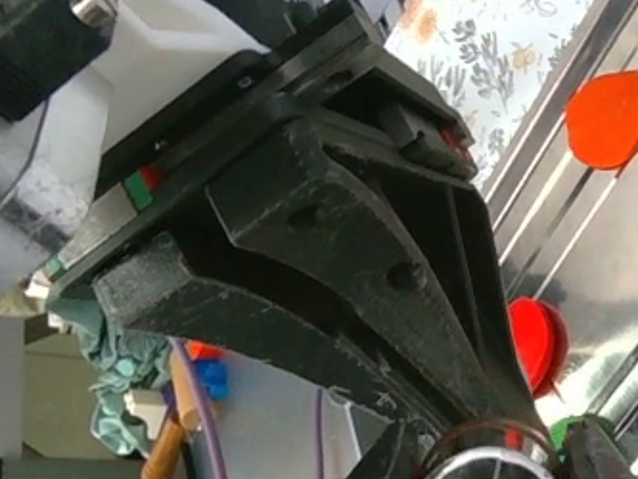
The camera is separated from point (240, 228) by 152 mm.
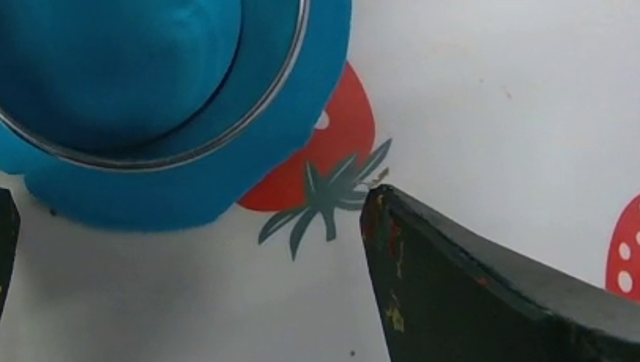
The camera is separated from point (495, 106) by 204 mm.
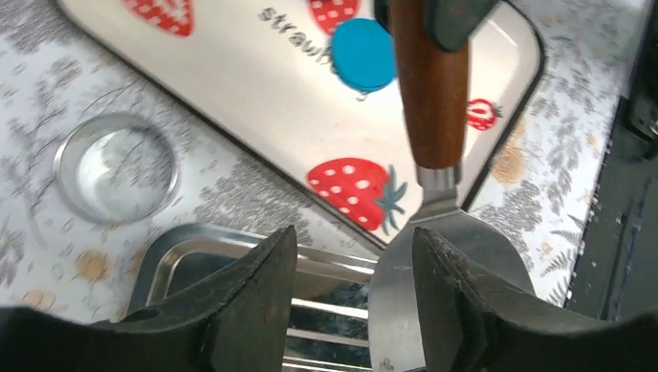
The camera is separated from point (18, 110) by 289 mm.
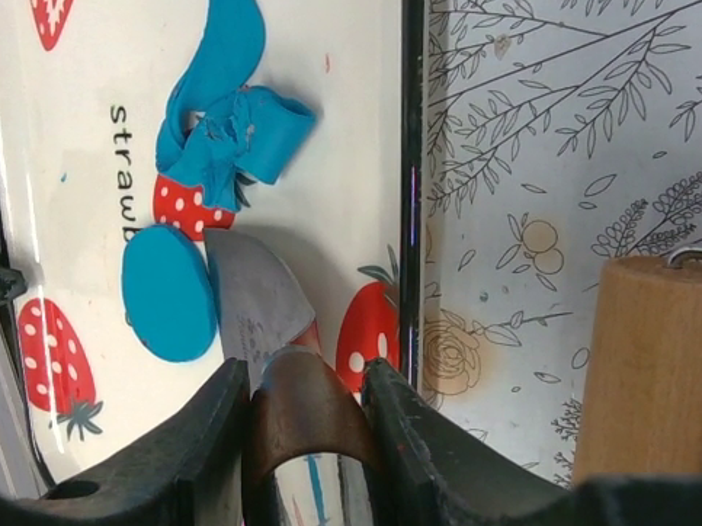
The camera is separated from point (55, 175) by 325 mm.
